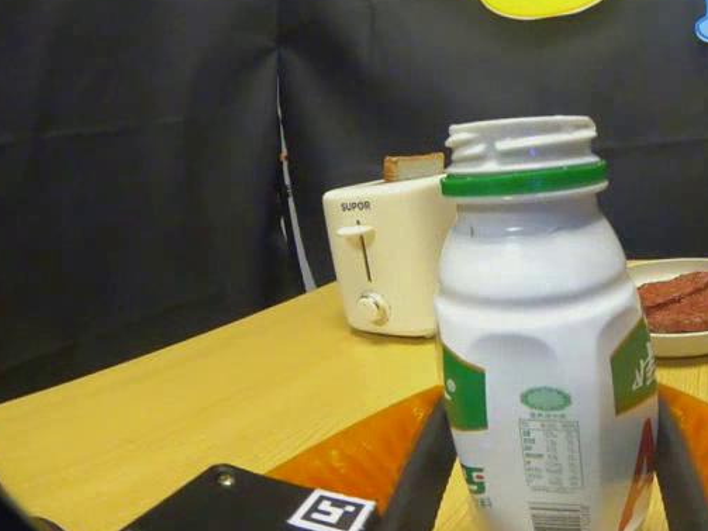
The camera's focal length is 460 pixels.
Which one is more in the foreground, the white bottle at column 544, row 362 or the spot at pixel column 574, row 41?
The white bottle at column 544, row 362 is closer to the camera.

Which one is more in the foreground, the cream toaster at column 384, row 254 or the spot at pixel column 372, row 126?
The cream toaster at column 384, row 254 is closer to the camera.

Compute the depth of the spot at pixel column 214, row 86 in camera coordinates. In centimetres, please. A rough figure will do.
Estimated at 78cm.

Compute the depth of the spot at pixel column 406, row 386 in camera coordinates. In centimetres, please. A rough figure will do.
Close to 33cm.

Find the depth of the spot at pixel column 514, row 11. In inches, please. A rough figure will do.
24in or so.

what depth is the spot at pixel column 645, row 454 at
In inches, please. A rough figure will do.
The spot at pixel column 645, row 454 sits about 4in away.

